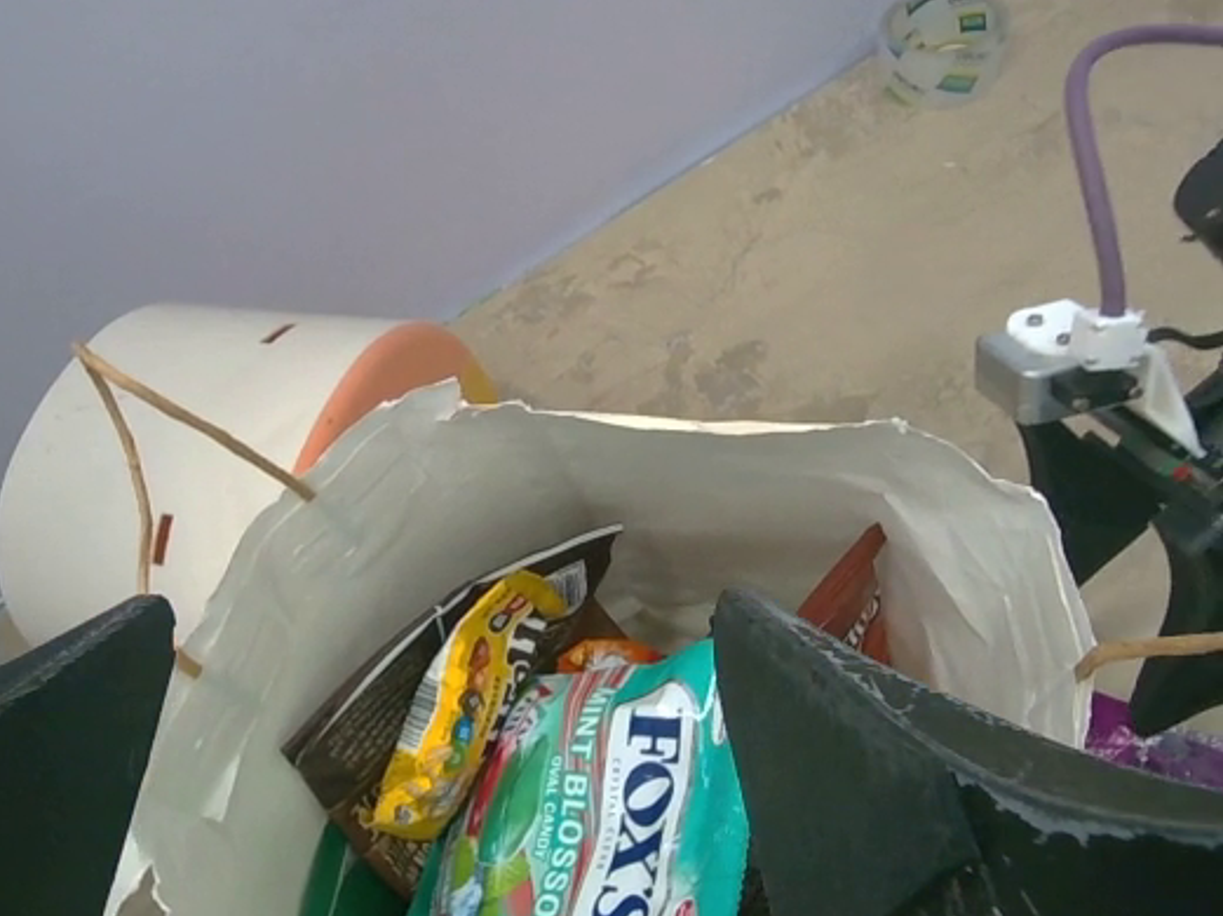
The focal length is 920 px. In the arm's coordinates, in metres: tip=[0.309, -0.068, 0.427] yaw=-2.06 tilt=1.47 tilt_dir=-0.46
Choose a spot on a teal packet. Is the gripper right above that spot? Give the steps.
Teal packet: pixel (580, 884)
Where the gripper would land: (623, 870)
Error right in the image ~ -0.016 m
Error up in the image ~ -0.003 m
Image right, in the arm's axes = (cos(yaw), sin(yaw)) = (cos(-2.06), sin(-2.06)) = (-0.470, -0.883)
Image up, in the arm's axes = (-sin(yaw), cos(yaw)) = (0.883, -0.470)
Move = error right * image right + error up * image up = -0.016 * (-0.470, -0.883) + (-0.003) * (0.883, -0.470) = (0.005, 0.016) m
Goal = tip + move = (0.309, -0.068) + (0.005, 0.016) = (0.314, -0.052) m
Length of the move = sqrt(0.005**2 + 0.016**2) = 0.017 m
Lined up (within 0.02 m)? 0.017 < 0.02, so yes
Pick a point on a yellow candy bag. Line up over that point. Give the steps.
Yellow candy bag: pixel (470, 684)
Where the gripper would land: (623, 870)
Error right in the image ~ -0.057 m
Error up in the image ~ 0.076 m
Image right, in the arm's axes = (cos(yaw), sin(yaw)) = (cos(-2.06), sin(-2.06)) = (-0.470, -0.883)
Image up, in the arm's axes = (-sin(yaw), cos(yaw)) = (0.883, -0.470)
Move = error right * image right + error up * image up = -0.057 * (-0.470, -0.883) + 0.076 * (0.883, -0.470) = (0.094, 0.015) m
Goal = tip + move = (0.309, -0.068) + (0.094, 0.015) = (0.403, -0.053) m
Length of the move = sqrt(0.094**2 + 0.015**2) = 0.095 m
Lined up before the move (within 0.02 m)? 0.095 >= 0.02, so no
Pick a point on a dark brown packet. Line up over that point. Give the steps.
Dark brown packet: pixel (341, 752)
Where the gripper would land: (623, 870)
Error right in the image ~ -0.105 m
Error up in the image ~ 0.049 m
Image right, in the arm's axes = (cos(yaw), sin(yaw)) = (cos(-2.06), sin(-2.06)) = (-0.470, -0.883)
Image up, in the arm's axes = (-sin(yaw), cos(yaw)) = (0.883, -0.470)
Move = error right * image right + error up * image up = -0.105 * (-0.470, -0.883) + 0.049 * (0.883, -0.470) = (0.093, 0.070) m
Goal = tip + move = (0.309, -0.068) + (0.093, 0.070) = (0.402, 0.002) m
Length of the move = sqrt(0.093**2 + 0.070**2) = 0.116 m
Lined up before the move (within 0.02 m)? 0.116 >= 0.02, so no
